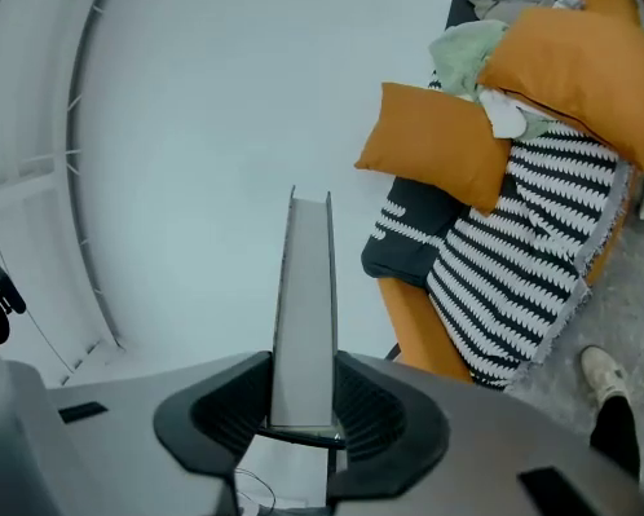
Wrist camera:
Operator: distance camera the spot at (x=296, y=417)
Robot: 9.5 cm.
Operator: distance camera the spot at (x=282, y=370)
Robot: 10.2 cm.
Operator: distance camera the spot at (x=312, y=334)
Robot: 11.3 cm.
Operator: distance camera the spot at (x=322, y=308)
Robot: 12.0 cm.
